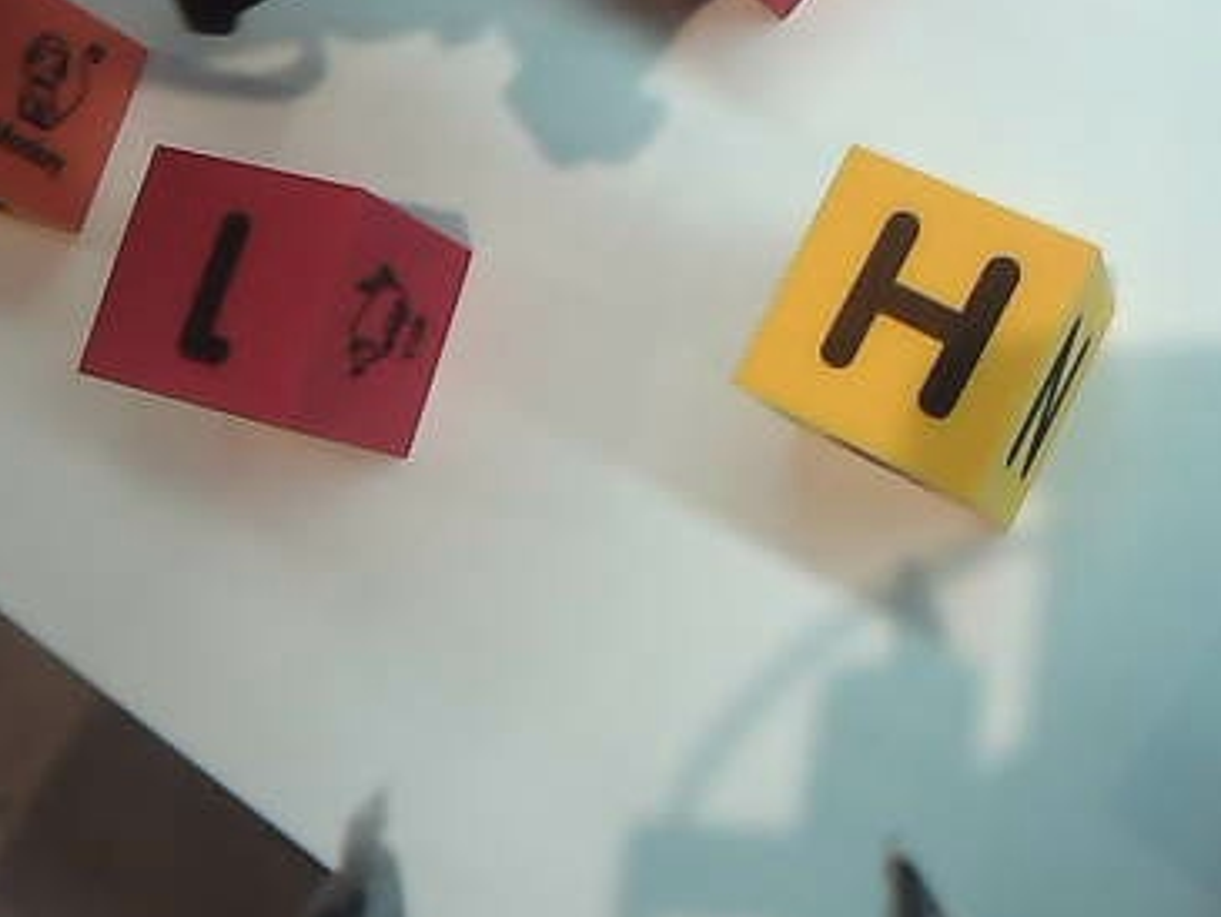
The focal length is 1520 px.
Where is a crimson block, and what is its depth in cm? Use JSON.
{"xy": [275, 296], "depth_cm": 30.4}
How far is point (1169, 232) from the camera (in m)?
0.311
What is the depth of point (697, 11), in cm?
35.1
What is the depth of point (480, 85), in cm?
36.1
